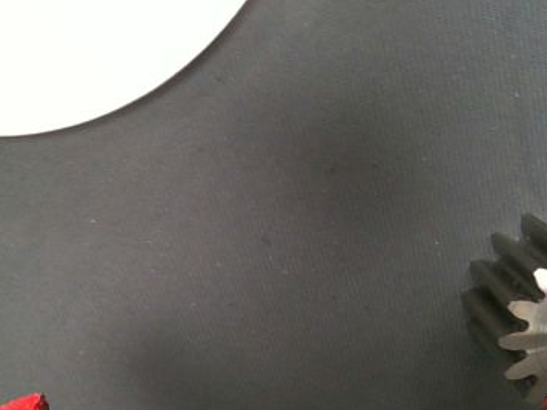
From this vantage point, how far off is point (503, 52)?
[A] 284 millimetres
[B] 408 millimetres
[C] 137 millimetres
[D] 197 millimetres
C
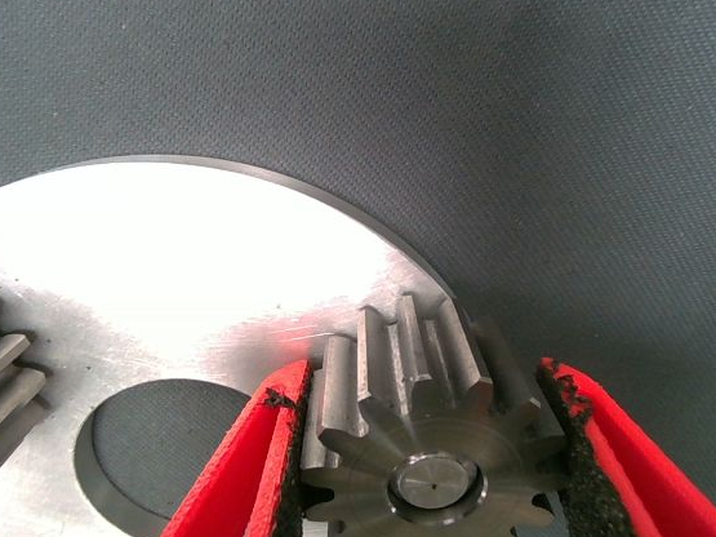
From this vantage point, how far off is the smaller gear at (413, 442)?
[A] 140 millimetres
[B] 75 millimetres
B
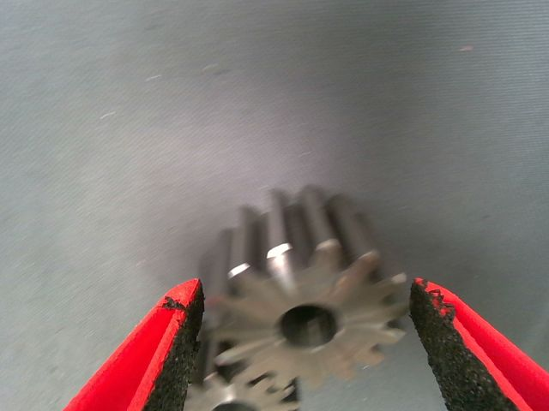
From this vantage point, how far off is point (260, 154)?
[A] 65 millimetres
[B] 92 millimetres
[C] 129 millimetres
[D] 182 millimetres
B
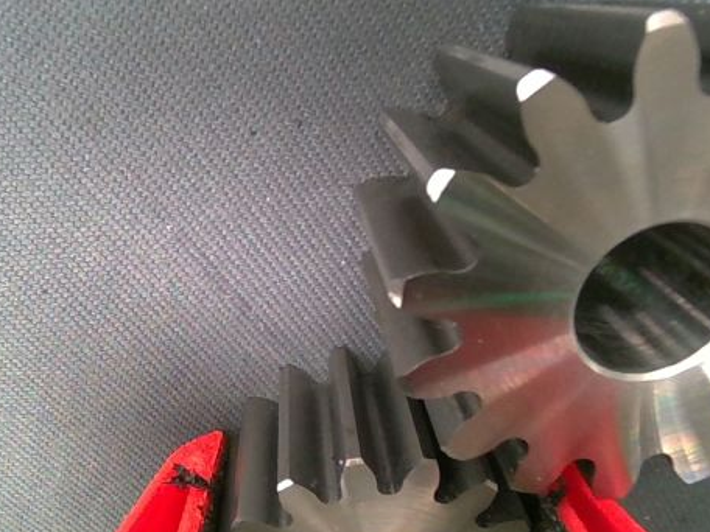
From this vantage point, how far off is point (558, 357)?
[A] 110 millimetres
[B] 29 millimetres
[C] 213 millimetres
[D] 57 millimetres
D
